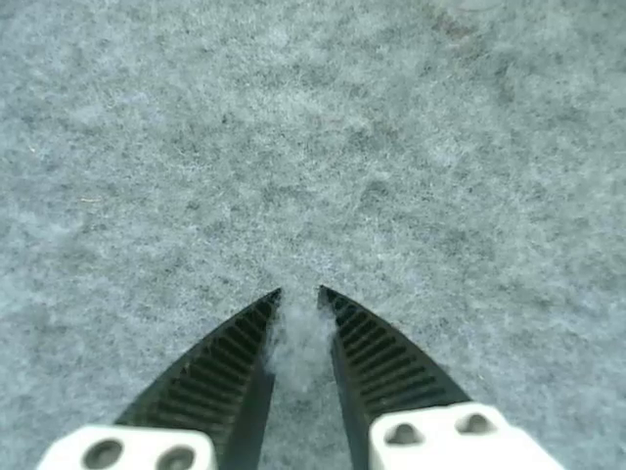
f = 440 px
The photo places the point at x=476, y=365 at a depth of 13.1 cm.
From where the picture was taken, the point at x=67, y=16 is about 14.3 cm away.
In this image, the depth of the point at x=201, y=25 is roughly 14.2 cm.
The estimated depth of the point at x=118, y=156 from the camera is 13.9 cm.
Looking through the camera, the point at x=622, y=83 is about 13.7 cm away.
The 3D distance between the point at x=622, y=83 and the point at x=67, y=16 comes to 17.8 cm.
